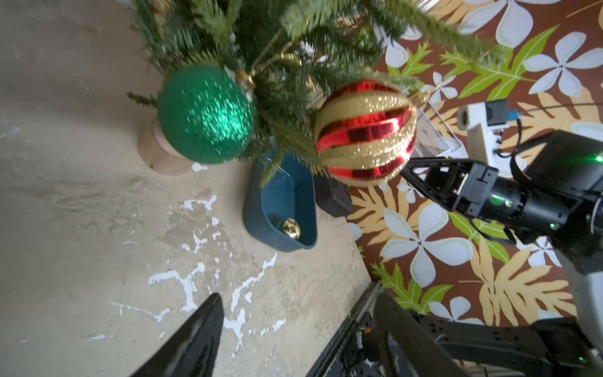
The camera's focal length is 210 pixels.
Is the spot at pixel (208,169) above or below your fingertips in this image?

above

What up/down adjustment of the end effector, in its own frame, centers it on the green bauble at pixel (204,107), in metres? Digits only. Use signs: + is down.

-0.072

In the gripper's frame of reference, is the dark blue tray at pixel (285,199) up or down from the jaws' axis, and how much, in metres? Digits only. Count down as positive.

0.183

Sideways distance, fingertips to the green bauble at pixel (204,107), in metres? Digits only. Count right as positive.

-0.053

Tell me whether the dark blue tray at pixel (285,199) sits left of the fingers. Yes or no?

yes

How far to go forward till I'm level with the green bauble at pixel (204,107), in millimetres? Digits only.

59

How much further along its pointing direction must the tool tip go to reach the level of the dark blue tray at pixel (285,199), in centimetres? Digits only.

40.3

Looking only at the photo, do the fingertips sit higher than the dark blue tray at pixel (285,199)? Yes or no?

no

